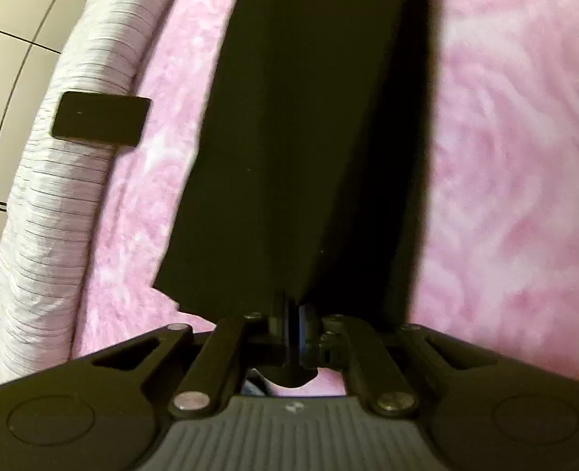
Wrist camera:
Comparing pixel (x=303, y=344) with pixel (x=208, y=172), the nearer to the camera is pixel (x=303, y=344).
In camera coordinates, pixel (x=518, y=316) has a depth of 13 centimetres.
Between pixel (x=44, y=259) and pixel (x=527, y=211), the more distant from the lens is pixel (x=44, y=259).
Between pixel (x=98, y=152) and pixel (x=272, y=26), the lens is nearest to pixel (x=272, y=26).
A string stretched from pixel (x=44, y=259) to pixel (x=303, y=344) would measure 51 centimetres.
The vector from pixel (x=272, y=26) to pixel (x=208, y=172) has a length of 13 centimetres.
